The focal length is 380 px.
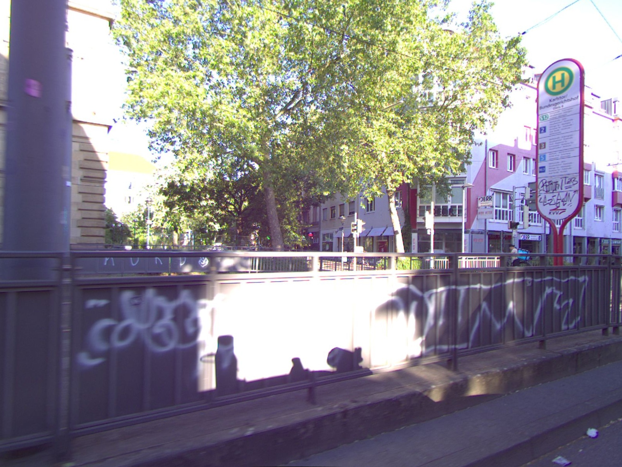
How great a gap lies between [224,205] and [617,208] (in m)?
44.4

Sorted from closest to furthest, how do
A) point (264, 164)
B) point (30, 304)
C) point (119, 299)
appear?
point (30, 304) → point (119, 299) → point (264, 164)

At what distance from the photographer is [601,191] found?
43.1 metres

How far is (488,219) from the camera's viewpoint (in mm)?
32023

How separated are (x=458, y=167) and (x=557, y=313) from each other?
2265 cm

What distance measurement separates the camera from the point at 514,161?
34147 millimetres

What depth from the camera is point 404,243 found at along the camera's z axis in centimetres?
3164

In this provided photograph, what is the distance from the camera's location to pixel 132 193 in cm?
6497

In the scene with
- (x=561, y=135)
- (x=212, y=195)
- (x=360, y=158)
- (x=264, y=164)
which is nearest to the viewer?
(x=561, y=135)

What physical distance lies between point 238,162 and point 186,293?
1930 centimetres

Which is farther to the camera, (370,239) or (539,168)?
(370,239)

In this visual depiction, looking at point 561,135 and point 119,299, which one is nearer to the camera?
point 561,135

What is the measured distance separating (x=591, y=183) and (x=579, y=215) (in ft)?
14.7

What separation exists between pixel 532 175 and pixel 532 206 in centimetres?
39

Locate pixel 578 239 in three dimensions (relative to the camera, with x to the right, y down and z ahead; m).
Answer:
(27.64, 0.60, 40.73)

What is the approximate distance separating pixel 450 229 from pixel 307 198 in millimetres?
17515

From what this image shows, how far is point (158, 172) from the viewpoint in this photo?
6700cm

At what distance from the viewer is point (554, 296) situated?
4260 millimetres

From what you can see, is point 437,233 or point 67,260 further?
point 437,233

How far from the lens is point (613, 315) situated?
499 cm

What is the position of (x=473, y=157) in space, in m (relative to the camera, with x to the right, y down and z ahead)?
(12.86, -5.81, 31.00)

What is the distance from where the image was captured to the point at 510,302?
12.5 ft

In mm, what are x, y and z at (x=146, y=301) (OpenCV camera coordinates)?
(-3579, 1418, 8177)
